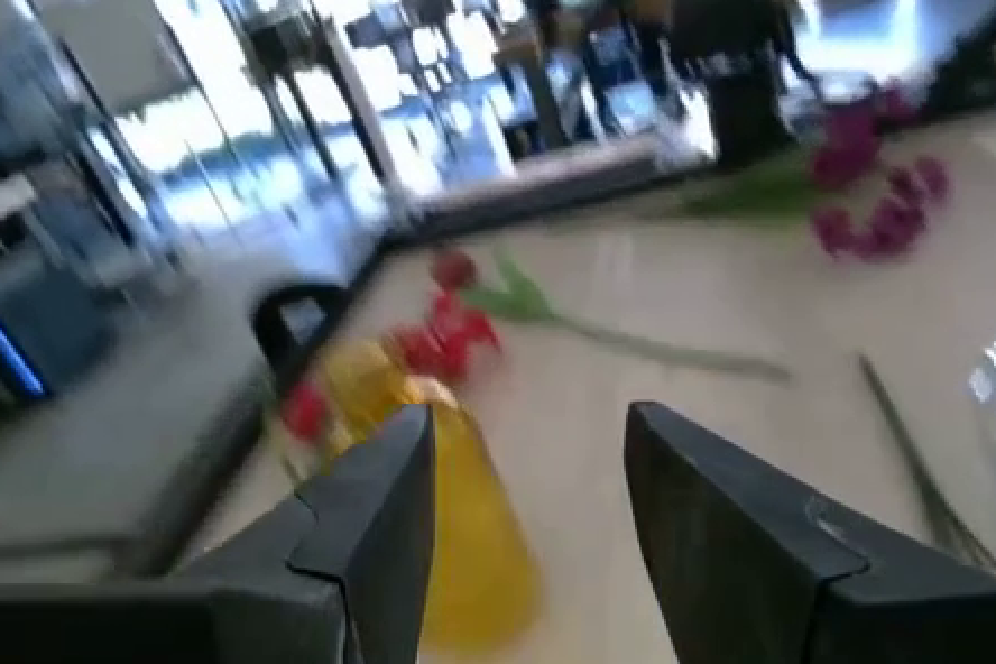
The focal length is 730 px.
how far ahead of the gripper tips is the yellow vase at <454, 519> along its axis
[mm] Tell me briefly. The approach-axis offset between the TCP and the yellow vase at <454, 519> is 135 mm.
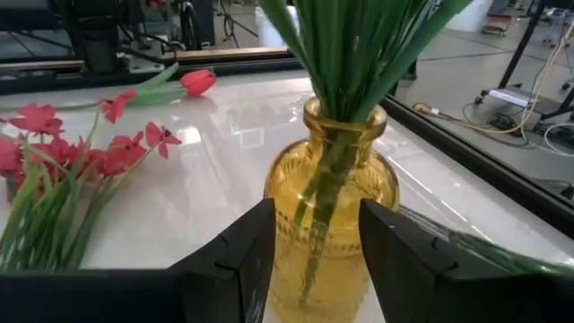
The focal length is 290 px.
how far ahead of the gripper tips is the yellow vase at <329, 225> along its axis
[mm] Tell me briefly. The approach-axis offset between the TCP and the yellow vase at <329, 225> is 5 mm.
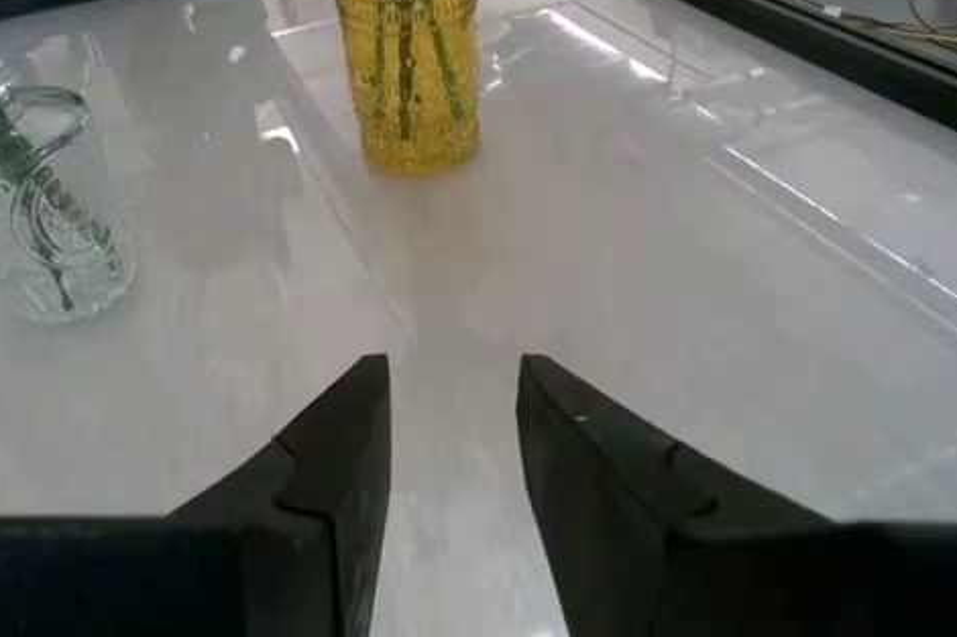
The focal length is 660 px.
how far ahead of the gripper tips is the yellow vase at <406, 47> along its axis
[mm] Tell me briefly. The approach-axis offset between the TCP and the yellow vase at <406, 47> is 214 mm.
